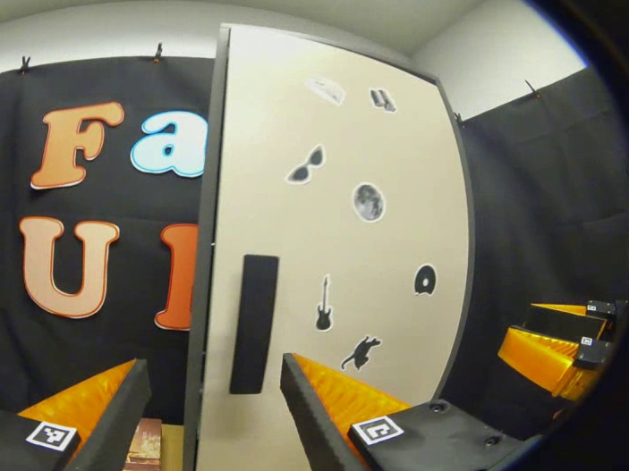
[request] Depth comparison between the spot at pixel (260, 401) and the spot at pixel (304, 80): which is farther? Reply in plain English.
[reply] As for the spot at pixel (260, 401) and the spot at pixel (304, 80), the farther away is the spot at pixel (304, 80).
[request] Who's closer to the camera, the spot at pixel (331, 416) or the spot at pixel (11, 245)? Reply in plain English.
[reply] Between the spot at pixel (331, 416) and the spot at pixel (11, 245), the one closer to the camera is the spot at pixel (331, 416).
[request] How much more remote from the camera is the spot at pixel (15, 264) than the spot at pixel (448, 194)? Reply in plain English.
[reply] The depth offset of the spot at pixel (15, 264) relative to the spot at pixel (448, 194) is 86 mm.
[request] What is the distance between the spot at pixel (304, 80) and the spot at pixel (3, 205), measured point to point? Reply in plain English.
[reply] The direct distance between the spot at pixel (304, 80) and the spot at pixel (3, 205) works out to 864 mm.
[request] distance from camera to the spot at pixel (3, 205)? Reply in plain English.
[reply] The spot at pixel (3, 205) has a depth from the camera of 433 mm.
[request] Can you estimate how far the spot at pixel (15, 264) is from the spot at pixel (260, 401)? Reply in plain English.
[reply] A string stretched from the spot at pixel (260, 401) to the spot at pixel (15, 264) would measure 769 mm.
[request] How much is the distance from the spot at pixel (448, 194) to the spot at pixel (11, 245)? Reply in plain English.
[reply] The vector from the spot at pixel (448, 194) to the spot at pixel (11, 245) has a length of 995 mm.
